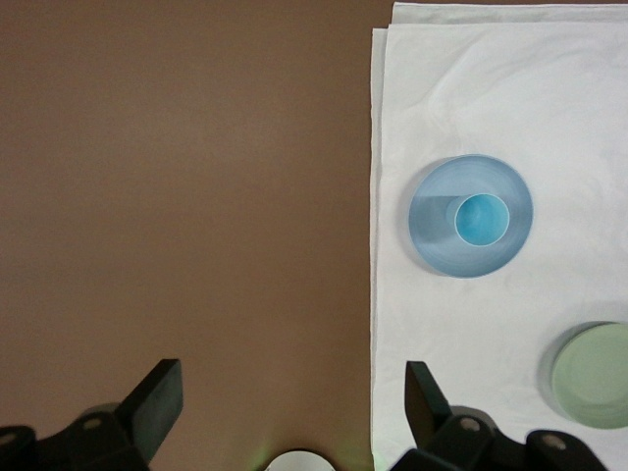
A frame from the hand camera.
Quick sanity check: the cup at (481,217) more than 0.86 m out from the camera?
no

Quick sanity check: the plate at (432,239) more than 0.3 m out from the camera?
yes

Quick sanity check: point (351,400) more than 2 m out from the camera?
no

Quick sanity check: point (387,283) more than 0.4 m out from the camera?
yes

